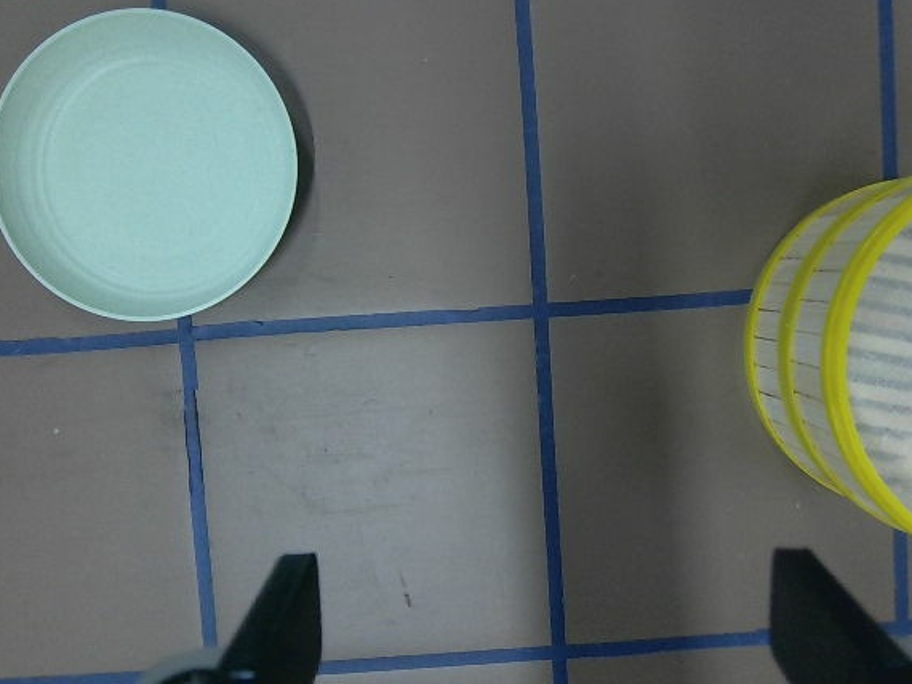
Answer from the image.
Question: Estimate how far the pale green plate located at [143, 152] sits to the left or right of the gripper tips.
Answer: 9.4 inches to the left

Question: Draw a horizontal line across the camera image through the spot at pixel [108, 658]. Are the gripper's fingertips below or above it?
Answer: above

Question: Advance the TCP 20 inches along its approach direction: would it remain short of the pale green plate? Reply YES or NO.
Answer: NO

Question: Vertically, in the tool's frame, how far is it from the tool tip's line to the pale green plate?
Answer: 4.8 inches up

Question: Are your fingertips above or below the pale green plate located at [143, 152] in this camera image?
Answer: below

